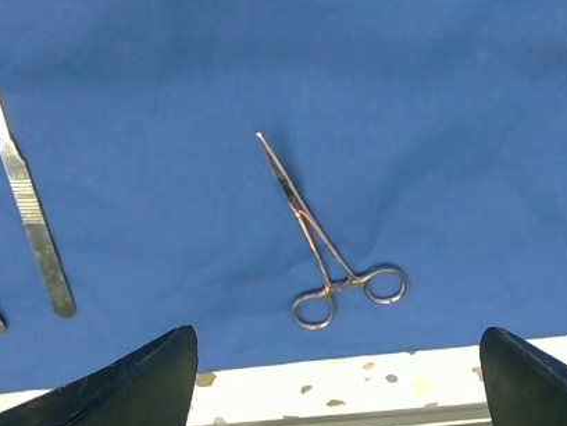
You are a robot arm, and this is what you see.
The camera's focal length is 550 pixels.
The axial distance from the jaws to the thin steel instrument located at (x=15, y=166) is 107 mm.
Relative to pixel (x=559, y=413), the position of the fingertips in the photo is higher.
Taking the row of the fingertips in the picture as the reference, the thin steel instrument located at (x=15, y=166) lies above it.
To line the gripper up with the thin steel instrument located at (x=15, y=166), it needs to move 143 mm to the left.
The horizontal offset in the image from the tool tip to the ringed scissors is 17 mm to the left.
